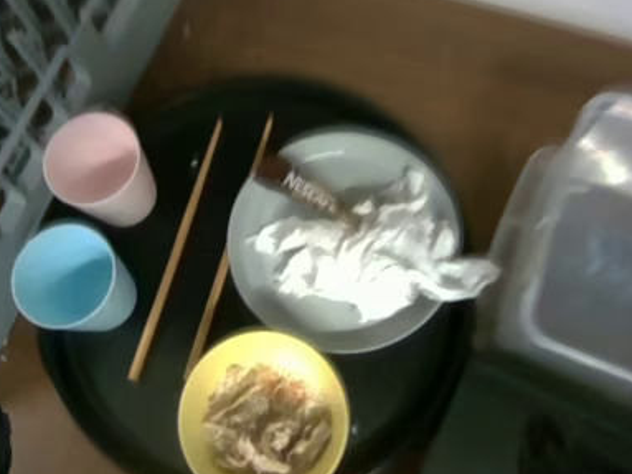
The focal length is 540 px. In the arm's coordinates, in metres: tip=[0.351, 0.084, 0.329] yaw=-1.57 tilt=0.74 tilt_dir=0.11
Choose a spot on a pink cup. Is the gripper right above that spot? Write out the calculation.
Pink cup: pixel (94, 164)
Going straight down, the gripper lands at: (303, 412)
Gap right in the picture ≈ -0.164 m
Gap up in the picture ≈ 0.187 m
Picture right, in the arm's axes = (cos(yaw), sin(yaw)) = (cos(-1.57), sin(-1.57)) = (0.001, -1.000)
Picture up, in the arm's axes = (-sin(yaw), cos(yaw)) = (1.000, 0.001)
Move = gap right × picture right + gap up × picture up = -0.164 × (0.001, -1.000) + 0.187 × (1.000, 0.001) = (0.187, 0.164) m
New position = tip + move = (0.351, 0.084) + (0.187, 0.164) = (0.538, 0.248) m
Distance to move = √(0.187² + 0.164²) = 0.249 m
Lined up (within 0.02 m)? 0.249 ≥ 0.02, so no
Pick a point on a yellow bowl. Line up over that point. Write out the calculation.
Yellow bowl: pixel (271, 349)
Going straight down, the gripper lands at: (303, 412)
Gap right in the picture ≈ -0.024 m
Gap up in the picture ≈ 0.045 m
Picture right, in the arm's axes = (cos(yaw), sin(yaw)) = (cos(-1.57), sin(-1.57)) = (0.001, -1.000)
Picture up, in the arm's axes = (-sin(yaw), cos(yaw)) = (1.000, 0.001)
Move = gap right × picture right + gap up × picture up = -0.024 × (0.001, -1.000) + 0.045 × (1.000, 0.001) = (0.045, 0.024) m
New position = tip + move = (0.351, 0.084) + (0.045, 0.024) = (0.396, 0.108) m
Distance to move = √(0.045² + 0.024²) = 0.051 m
Lined up to begin with (within 0.02 m)? 0.051 ≥ 0.02, so no
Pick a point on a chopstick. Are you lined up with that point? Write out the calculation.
Chopstick: pixel (208, 156)
Going straight down, the gripper lands at: (303, 412)
Gap right in the picture ≈ -0.084 m
Gap up in the picture ≈ 0.220 m
Picture right, in the arm's axes = (cos(yaw), sin(yaw)) = (cos(-1.57), sin(-1.57)) = (0.001, -1.000)
Picture up, in the arm's axes = (-sin(yaw), cos(yaw)) = (1.000, 0.001)
Move = gap right × picture right + gap up × picture up = -0.084 × (0.001, -1.000) + 0.220 × (1.000, 0.001) = (0.220, 0.084) m
New position = tip + move = (0.351, 0.084) + (0.220, 0.084) = (0.571, 0.168) m
Distance to move = √(0.220² + 0.084²) = 0.235 m
Lined up (within 0.02 m)? 0.235 ≥ 0.02, so no
